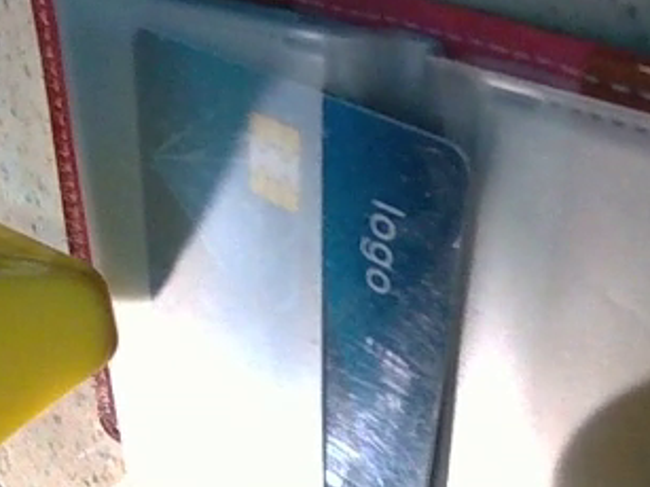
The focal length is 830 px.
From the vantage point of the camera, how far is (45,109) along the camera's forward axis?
0.166 m

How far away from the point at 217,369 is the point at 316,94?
0.058 meters

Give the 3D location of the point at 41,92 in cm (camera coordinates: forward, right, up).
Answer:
(16.5, -5.5, 3.0)

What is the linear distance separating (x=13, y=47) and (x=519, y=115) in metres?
0.121

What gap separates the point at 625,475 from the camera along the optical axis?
0.088 meters

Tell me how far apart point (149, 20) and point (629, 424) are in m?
0.081

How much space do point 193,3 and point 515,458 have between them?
70 mm

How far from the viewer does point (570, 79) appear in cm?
7.6

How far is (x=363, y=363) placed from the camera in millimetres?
108

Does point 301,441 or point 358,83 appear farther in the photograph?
point 301,441

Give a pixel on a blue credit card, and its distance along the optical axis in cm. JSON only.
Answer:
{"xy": [388, 331], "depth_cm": 10.2}

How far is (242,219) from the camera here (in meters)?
0.115

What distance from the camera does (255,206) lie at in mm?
112

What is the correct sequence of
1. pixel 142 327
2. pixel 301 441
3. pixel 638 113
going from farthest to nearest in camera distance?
pixel 142 327 → pixel 301 441 → pixel 638 113

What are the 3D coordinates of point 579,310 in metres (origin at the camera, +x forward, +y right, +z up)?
(0.083, 0.026, -0.007)

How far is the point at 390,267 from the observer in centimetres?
9.8

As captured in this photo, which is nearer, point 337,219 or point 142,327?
point 337,219

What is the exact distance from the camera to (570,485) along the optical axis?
0.094 metres
